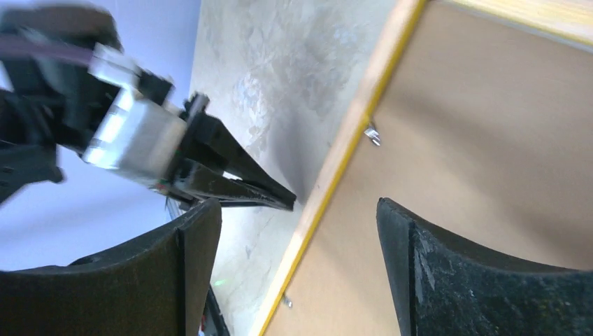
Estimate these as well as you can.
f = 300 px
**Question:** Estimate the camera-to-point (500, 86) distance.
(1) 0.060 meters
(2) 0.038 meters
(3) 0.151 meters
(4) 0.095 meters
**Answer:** (3) 0.151 meters

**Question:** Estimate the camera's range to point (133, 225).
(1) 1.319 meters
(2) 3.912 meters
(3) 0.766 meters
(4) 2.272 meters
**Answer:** (3) 0.766 meters

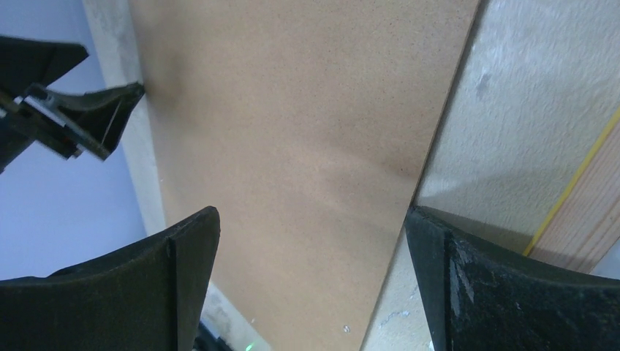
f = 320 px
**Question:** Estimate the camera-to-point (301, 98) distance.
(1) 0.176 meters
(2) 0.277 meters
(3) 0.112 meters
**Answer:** (1) 0.176 meters

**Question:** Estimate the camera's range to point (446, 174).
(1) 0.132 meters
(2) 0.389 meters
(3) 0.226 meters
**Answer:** (1) 0.132 meters

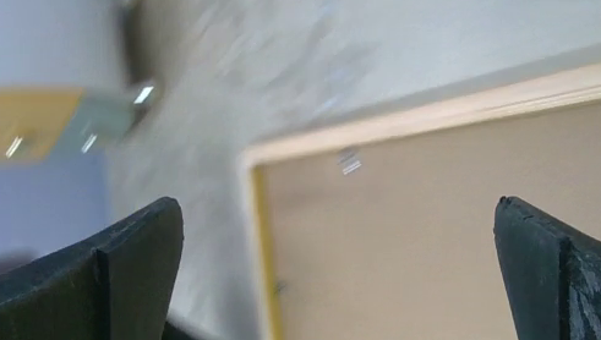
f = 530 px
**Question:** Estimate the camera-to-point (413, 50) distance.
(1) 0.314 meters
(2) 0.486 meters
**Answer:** (1) 0.314 meters

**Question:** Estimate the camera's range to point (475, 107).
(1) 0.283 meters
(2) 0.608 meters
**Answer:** (1) 0.283 meters

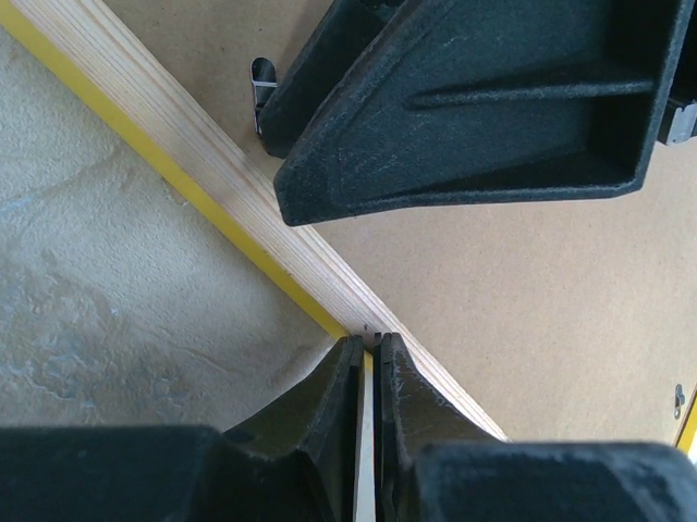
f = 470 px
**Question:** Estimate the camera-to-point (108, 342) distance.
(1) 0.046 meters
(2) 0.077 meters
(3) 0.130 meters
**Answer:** (3) 0.130 meters

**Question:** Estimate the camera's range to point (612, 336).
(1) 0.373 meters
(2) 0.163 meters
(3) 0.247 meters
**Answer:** (3) 0.247 meters

